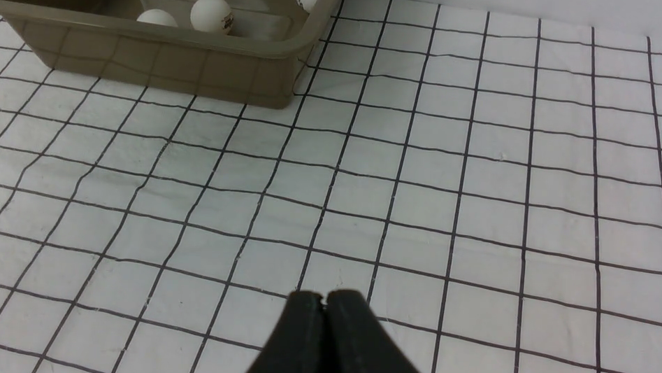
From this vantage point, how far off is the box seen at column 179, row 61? 51.3 cm
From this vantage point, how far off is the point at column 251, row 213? 47.1 cm
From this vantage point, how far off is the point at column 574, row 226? 46.1 cm
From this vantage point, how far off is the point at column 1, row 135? 53.0 cm
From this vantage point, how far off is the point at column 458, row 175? 49.4 cm
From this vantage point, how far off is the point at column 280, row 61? 48.1 cm
